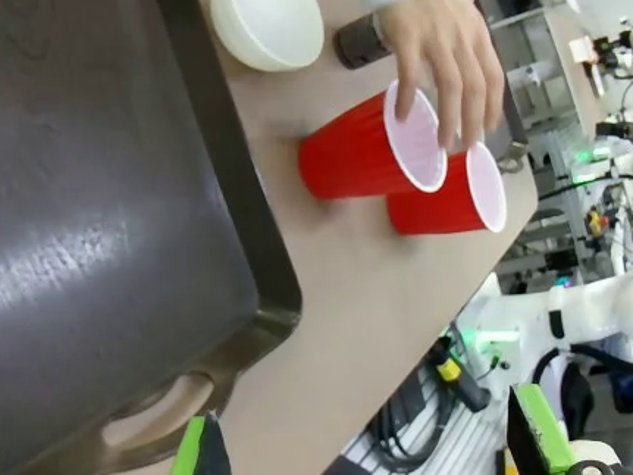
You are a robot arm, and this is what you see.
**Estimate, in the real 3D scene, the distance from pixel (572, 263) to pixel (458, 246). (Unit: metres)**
Looks like 2.173 m.

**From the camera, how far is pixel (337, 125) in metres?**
Estimated at 0.433 m.

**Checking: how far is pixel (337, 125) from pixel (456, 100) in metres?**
~0.112 m

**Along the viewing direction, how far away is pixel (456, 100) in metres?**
That's 0.357 m.

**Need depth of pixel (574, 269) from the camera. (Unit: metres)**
Looks like 2.553 m.

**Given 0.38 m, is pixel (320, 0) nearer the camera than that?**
No.

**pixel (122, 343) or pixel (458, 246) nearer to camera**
I'd say pixel (122, 343).

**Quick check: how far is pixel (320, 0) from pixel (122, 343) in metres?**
approx 0.424 m

